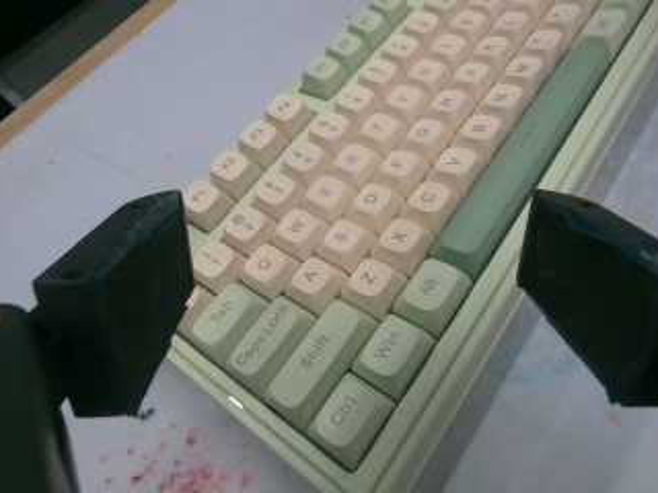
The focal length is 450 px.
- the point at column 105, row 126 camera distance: 322 millimetres
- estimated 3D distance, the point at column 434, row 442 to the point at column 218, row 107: 240 millimetres
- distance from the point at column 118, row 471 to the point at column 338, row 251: 119 millimetres
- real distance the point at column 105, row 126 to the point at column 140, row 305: 289 millimetres
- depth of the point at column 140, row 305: 82 millimetres
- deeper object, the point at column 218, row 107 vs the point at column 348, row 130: The point at column 218, row 107
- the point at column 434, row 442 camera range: 136 millimetres
